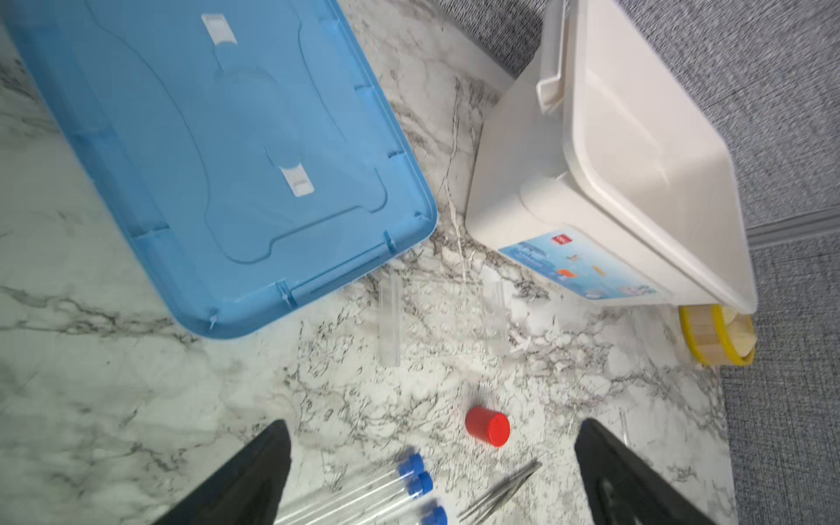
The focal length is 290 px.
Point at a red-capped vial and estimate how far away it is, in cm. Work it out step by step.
Location: (486, 427)
Endpoints: (481, 440), (494, 411)
Size in the image = √((494 − 481)² + (440 − 411)²) = 32 px
Real size ≈ 2.9 cm
Depth = focal length × real size / size in the image = 290 × 2.9 / 32 = 26.3 cm
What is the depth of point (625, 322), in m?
0.498
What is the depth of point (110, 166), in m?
0.204
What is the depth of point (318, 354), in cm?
25.2
